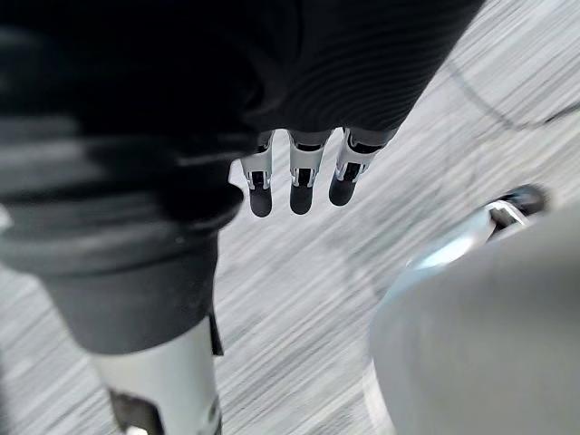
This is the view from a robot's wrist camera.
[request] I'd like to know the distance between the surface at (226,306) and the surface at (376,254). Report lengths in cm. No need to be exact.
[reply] About 34 cm apart.
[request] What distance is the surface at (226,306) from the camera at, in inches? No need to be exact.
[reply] About 24 in from the camera.
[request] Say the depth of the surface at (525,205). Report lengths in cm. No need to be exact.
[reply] I'd say 48 cm.
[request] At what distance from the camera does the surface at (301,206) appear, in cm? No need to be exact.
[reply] I'd say 20 cm.
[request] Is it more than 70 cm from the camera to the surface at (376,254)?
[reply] No.
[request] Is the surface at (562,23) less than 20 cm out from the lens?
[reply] No.
